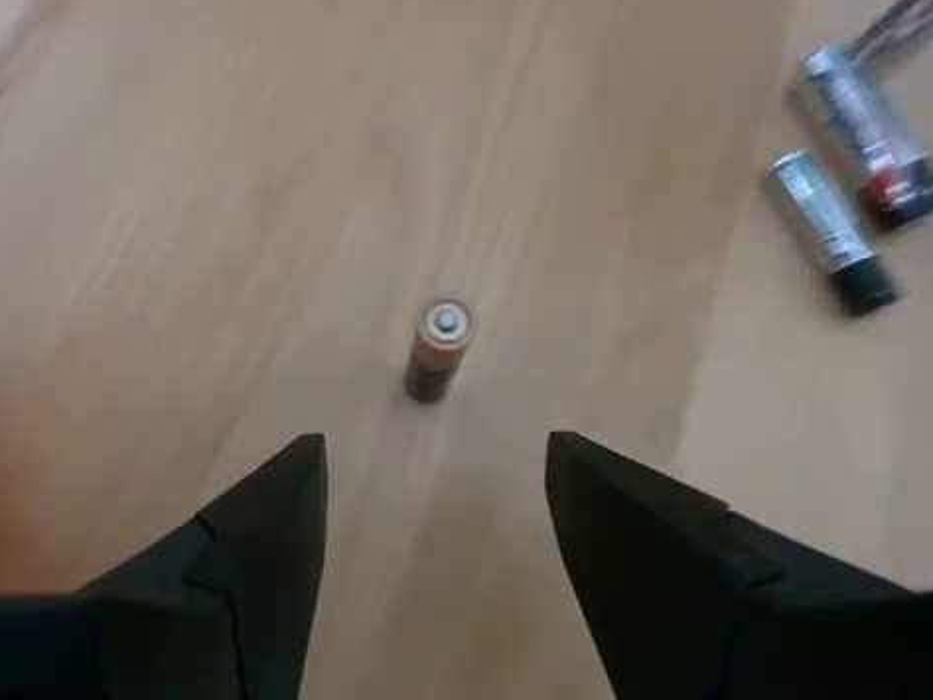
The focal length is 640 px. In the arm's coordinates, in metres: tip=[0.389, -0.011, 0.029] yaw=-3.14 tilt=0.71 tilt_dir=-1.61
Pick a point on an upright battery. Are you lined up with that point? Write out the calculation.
Upright battery: at (438, 350)
Spot straight below the gripper: (415, 484)
Gap right in the picture ≈ 0.000 m
Gap up in the picture ≈ 0.017 m
Picture right, in the arm's axes = (cos(yaw), sin(yaw)) = (cos(-3.14), sin(-3.14)) = (-1.000, -0.002)
Picture up, in the arm's axes = (-sin(yaw), cos(yaw)) = (0.002, -1.000)
Move = gap right · picture right + gap up · picture up = 0.000 · (-1.000, -0.002) + 0.017 · (0.002, -1.000) = (0.000, -0.017) m
New position = tip + move = (0.389, -0.011) + (0.000, -0.017) = (0.389, -0.028) m
Distance to move = √(0.000² + (-0.017)²) = 0.017 m
Lined up (within 0.02 m)? 0.017 < 0.02, so yes
